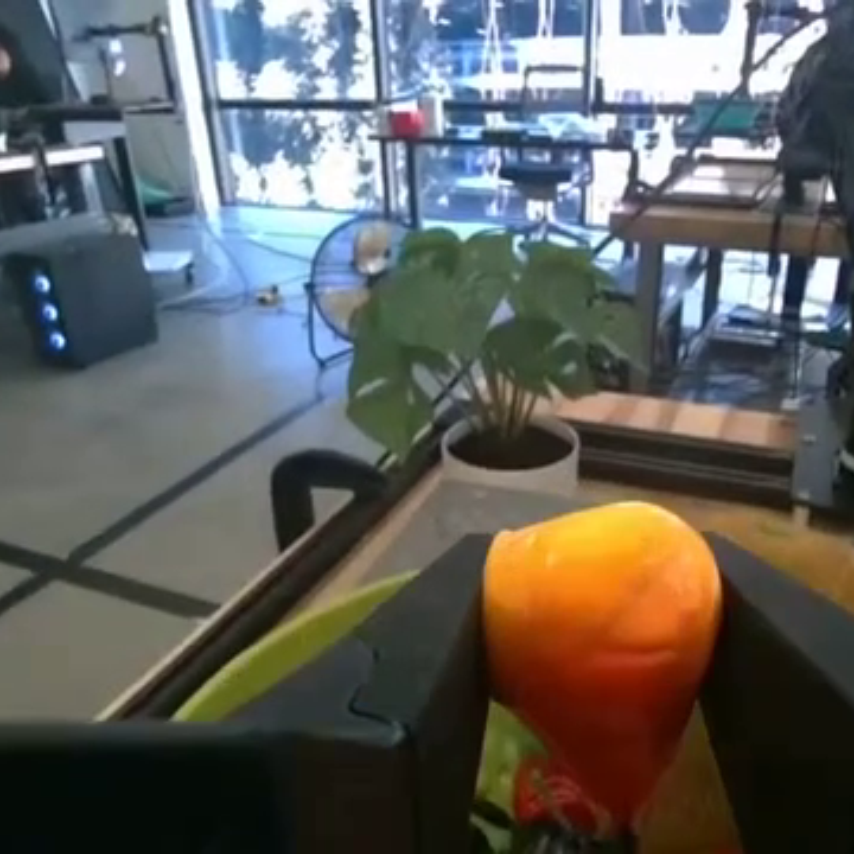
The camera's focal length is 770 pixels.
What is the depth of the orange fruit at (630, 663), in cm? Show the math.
Physical size ≈ 2.5 cm
Opposite edges: (489, 663), (708, 663)
Size in pixels = 708 − 489 = 219 px
Depth = focal length × physical size / size in pixels = 770 × 2.5 / 219 = 8.8 cm
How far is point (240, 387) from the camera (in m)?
3.074
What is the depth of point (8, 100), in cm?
334.8
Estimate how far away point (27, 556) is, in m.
2.042
